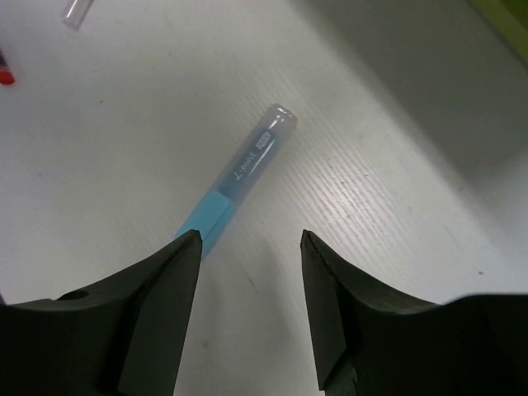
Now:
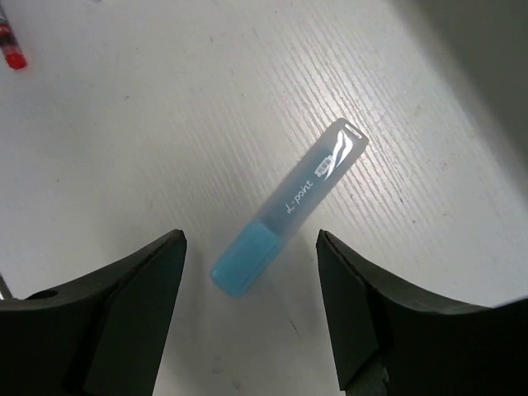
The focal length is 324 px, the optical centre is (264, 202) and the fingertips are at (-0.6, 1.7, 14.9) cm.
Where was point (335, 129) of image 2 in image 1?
[271, 113]
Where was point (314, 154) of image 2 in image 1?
[255, 133]
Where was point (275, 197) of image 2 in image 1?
[226, 170]
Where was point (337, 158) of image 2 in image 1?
[274, 134]
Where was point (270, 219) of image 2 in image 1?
[223, 187]
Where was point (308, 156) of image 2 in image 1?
[250, 135]
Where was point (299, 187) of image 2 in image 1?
[244, 159]
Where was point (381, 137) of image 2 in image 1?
[309, 118]
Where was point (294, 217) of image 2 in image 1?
[242, 183]
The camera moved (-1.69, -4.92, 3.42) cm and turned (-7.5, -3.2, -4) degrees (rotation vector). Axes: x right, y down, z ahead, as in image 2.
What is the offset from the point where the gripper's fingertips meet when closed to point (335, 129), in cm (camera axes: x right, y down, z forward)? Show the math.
Match in image 1: (271, 113)
Lens distortion: small
With the camera's turn undone = (271, 113) rotated by (7.5, 3.2, 4) degrees = (298, 66)
Disparity in y = 66 - 129 = -63 px
Pixels from centre = 66 - 202 = -136 px
Depth = (focal length · move down - pixels from centre · move ahead) / disparity = (324 · (-4.92) - (-136) · 3.42) / (-63) = (-1594.08 - (-465.12)) / (-63) = -1128.96 / (-63) = 17.9 cm
Right of the camera = (x - centre x) · depth / focal length = (335 - 264) · 17.9 / 324 = 3.9 cm
Down from the camera = (y - centre y) · depth / focal length = (129 - 202) · 17.9 / 324 = -4.0 cm
From the fingertips = (right, down, depth) - fingertips = (3.9, -4.0, 17.9) - (-0.6, 1.7, 14.9) = (4.5, -5.7, 3.0) cm
Would the fingertips close on that exact spot? no
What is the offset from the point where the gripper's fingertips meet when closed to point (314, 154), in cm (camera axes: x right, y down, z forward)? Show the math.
Match in image 1: (255, 133)
Lens distortion: small
With the camera's turn undone = (255, 133) rotated by (7.5, 3.2, 4) degrees = (280, 87)
Disparity in y = 87 - 154 = -67 px
Pixels from centre = 87 - 202 = -115 px
Depth = (focal length · move down - pixels from centre · move ahead) / disparity = (324 · (-4.92) - (-115) · 3.42) / (-67) = (-1594.08 - (-393.3)) / (-67) = -1200.78 / (-67) = 17.9 cm
Right of the camera = (x - centre x) · depth / focal length = (314 - 264) · 17.9 / 324 = 2.8 cm
Down from the camera = (y - centre y) · depth / focal length = (154 - 202) · 17.9 / 324 = -2.7 cm
From the fingertips = (right, down, depth) - fingertips = (2.8, -2.7, 17.9) - (-0.6, 1.7, 14.9) = (3.4, -4.4, 3.0) cm
Would the fingertips close on that exact spot? no
